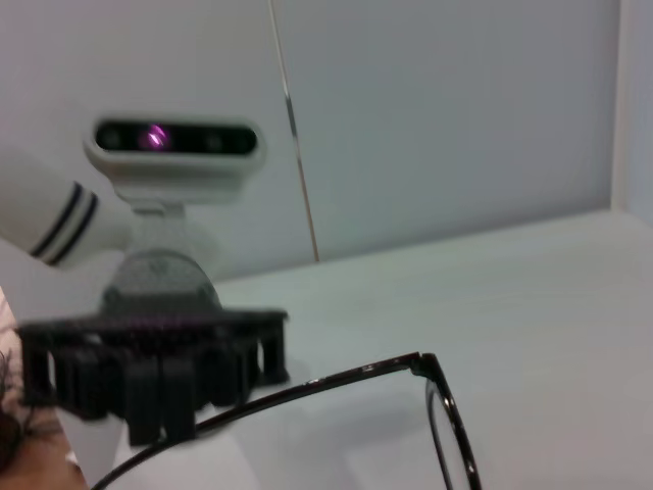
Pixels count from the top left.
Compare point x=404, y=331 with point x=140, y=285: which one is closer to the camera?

point x=140, y=285

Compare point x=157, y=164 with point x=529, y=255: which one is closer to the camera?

point x=157, y=164

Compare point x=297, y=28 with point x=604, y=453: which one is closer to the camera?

point x=604, y=453

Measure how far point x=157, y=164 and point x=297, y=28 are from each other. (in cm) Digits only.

47.2

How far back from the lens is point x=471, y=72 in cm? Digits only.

77.2

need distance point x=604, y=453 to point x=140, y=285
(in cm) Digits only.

33.8

